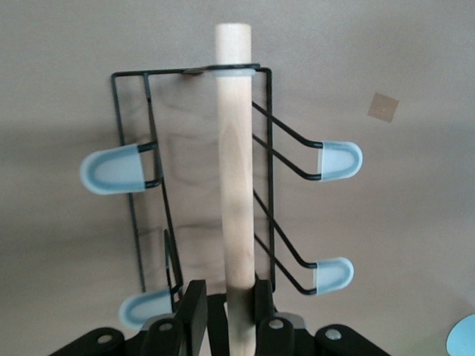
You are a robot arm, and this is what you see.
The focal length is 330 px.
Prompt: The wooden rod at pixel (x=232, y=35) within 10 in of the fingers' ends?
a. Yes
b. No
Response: a

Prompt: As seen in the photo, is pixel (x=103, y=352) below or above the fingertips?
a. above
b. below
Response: b

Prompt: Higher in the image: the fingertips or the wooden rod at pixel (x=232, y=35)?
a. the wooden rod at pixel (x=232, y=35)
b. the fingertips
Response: a

